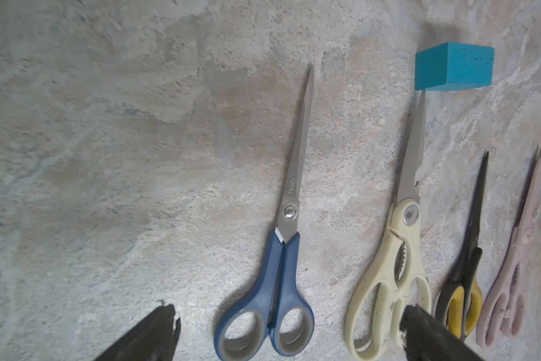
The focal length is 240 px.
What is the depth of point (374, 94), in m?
0.17
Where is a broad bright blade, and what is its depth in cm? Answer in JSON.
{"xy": [408, 186], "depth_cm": 18.3}
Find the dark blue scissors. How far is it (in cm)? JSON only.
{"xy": [272, 297], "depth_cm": 14.9}
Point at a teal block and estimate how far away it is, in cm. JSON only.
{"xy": [454, 66], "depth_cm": 16.0}
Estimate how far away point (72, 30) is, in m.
0.10
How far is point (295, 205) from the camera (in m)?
0.15
